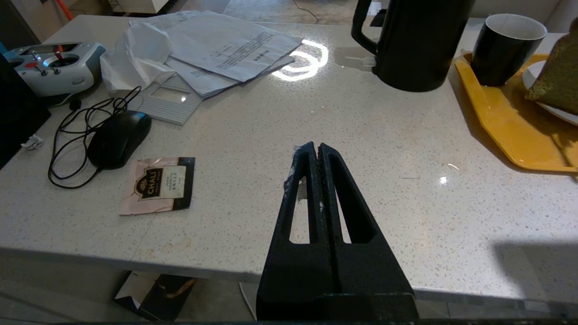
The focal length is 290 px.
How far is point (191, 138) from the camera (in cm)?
46.2
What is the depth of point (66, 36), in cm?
67.4
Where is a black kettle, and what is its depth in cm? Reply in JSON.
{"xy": [424, 24], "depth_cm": 45.0}
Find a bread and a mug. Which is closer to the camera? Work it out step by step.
Bread: pixel (552, 90), depth ≈ 44.3 cm
Mug: pixel (512, 33), depth ≈ 50.3 cm
Depths: 44.3 < 50.3
Closer: bread
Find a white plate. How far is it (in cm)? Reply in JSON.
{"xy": [530, 79], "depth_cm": 50.7}
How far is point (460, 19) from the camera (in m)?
0.446
